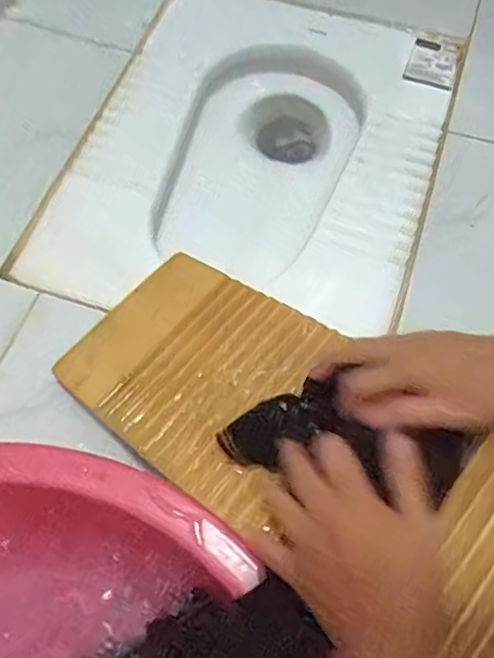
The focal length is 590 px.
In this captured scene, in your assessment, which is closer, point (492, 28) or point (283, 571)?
point (283, 571)

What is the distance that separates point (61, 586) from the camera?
516mm

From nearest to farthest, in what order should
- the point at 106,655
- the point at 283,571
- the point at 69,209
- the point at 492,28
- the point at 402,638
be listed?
the point at 402,638 < the point at 283,571 < the point at 106,655 < the point at 69,209 < the point at 492,28

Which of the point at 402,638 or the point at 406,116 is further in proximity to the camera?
the point at 406,116

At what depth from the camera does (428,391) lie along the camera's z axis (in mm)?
380

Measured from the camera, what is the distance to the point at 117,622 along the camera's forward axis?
0.478 metres

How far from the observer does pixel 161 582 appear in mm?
491

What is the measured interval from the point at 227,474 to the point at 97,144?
50.8 cm

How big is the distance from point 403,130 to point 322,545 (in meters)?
0.608

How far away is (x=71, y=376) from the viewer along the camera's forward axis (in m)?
0.584

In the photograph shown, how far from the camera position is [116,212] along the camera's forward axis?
0.755 meters

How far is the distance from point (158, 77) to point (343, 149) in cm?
31.6

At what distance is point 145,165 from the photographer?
783mm

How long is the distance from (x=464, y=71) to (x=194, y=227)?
0.475 metres

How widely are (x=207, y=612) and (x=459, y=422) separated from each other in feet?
0.855

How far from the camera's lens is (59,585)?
51.7cm

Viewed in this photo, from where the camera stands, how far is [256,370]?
539 mm

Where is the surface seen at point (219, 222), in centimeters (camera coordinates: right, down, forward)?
(-4.6, -17.6, 96.3)

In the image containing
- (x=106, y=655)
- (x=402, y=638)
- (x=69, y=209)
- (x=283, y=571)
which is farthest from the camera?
(x=69, y=209)

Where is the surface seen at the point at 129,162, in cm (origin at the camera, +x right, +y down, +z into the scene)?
(-15.7, -22.2, 77.6)

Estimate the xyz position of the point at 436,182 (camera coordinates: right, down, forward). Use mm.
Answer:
(250, -194, 772)

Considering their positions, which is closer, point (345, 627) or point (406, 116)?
point (345, 627)

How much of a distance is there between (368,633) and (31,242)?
1.908 ft
